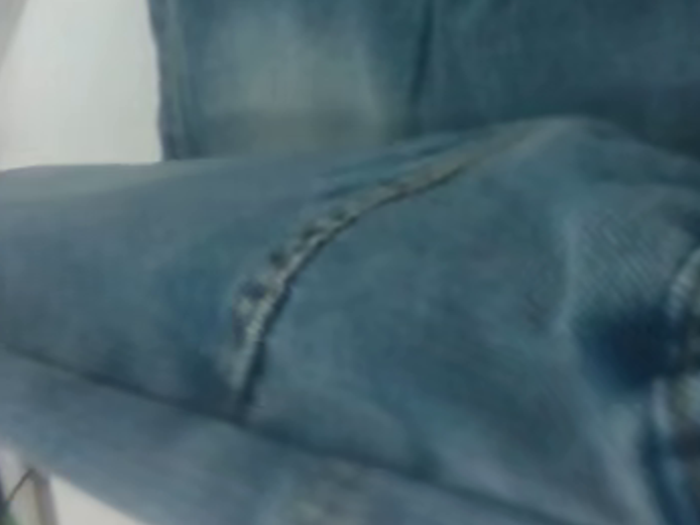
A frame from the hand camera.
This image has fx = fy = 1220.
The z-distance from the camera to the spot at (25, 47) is eight hundred sixty-six millimetres.
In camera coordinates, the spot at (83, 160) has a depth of seven hundred seventy-three millimetres.
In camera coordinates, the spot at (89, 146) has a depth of seven hundred fifty-eight millimetres.
